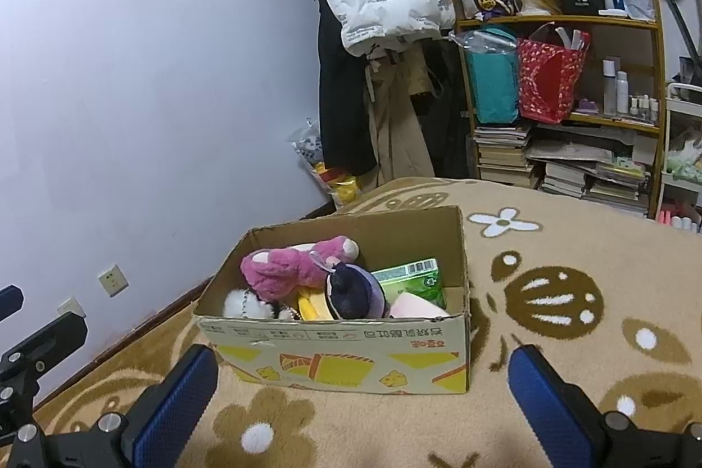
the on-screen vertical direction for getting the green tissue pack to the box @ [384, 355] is down
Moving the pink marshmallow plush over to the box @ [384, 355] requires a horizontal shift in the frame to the right.
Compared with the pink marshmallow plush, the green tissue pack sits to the right in the photo.
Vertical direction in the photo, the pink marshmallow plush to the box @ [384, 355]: down.
